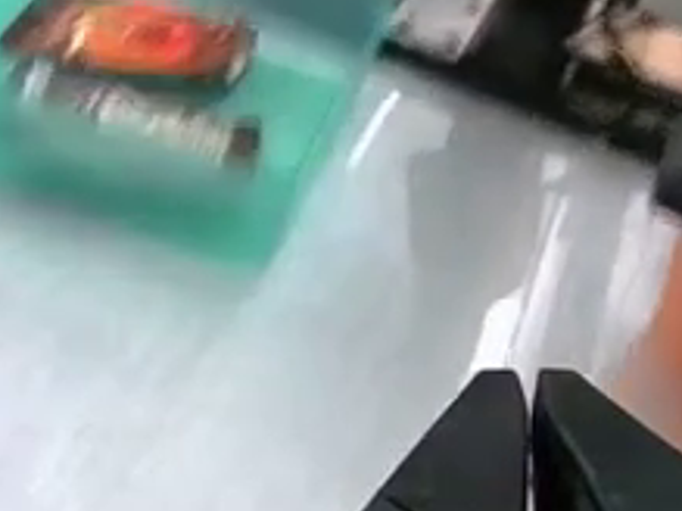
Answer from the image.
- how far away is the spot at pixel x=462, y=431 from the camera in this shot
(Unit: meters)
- Its depth is about 0.087m.
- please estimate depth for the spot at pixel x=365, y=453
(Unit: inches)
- Its depth is about 16.2in.
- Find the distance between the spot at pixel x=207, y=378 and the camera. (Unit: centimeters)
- Somewhere near 42.5cm.
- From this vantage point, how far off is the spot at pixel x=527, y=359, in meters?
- Maybe 0.465m.
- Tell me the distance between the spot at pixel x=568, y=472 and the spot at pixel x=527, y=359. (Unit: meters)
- approx 0.392m
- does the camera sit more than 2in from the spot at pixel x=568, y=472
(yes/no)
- Yes
